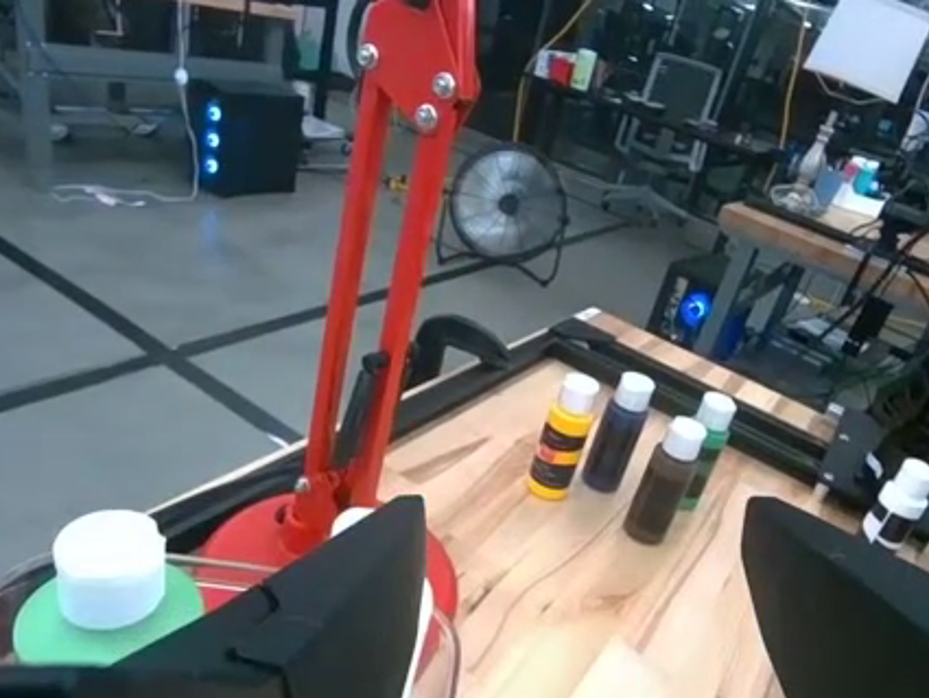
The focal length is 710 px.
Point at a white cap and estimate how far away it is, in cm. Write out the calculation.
Position in the image: (110, 545)
Opposite edges: (109, 510), (109, 629)
Apparent size = 629 − 510 = 119 px
True size ≈ 3.3 cm
Depth = focal length × true size ÷ apparent size = 710 × 3.3 ÷ 119 = 19.7 cm
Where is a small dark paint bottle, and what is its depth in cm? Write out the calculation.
Position in the image: (626, 414)
Opposite edges: (595, 489), (641, 376)
Apparent size = √((641 − 595)² + (489 − 376)²) = 122 px
True size ≈ 10.3 cm
Depth = focal length × true size ÷ apparent size = 710 × 10.3 ÷ 122 = 59.9 cm
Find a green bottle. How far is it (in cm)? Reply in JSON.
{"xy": [718, 405], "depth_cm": 55.9}
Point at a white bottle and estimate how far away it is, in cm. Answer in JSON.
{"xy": [903, 502], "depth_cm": 56.2}
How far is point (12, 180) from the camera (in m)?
2.942
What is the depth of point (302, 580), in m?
0.073
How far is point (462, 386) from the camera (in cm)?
66.2
